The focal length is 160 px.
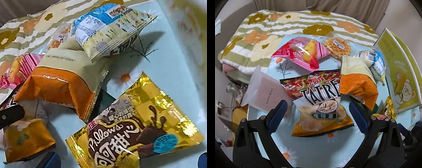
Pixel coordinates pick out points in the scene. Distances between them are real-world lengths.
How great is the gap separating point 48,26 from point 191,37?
1022 millimetres

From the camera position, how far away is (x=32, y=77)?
0.189m

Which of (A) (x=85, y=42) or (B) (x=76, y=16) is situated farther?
(B) (x=76, y=16)

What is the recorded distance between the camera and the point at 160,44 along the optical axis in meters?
0.227

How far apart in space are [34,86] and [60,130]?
0.077 m

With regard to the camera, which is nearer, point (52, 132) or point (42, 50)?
point (52, 132)

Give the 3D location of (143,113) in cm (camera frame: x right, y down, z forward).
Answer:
(3.5, 2.6, 13.8)

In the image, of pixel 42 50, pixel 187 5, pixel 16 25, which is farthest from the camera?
pixel 16 25

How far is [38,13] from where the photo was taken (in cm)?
134.7

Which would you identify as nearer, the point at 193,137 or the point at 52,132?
the point at 193,137

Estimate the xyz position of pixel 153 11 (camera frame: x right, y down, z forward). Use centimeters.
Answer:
(9.1, -14.4, 28.5)

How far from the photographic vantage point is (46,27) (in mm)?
984

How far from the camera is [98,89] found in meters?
0.205

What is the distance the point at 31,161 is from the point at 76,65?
0.166 m

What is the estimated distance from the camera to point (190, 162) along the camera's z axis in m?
0.126

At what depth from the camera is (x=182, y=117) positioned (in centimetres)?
12.8

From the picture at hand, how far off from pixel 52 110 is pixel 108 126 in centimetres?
14.5

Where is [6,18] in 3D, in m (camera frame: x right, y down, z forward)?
(-1.046, -0.719, 1.416)

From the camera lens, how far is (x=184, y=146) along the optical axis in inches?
4.52

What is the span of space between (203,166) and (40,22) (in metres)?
1.219

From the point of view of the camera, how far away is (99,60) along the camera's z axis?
0.690 ft

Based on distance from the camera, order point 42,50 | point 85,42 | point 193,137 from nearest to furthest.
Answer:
point 193,137 → point 85,42 → point 42,50

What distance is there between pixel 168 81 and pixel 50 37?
82.7cm
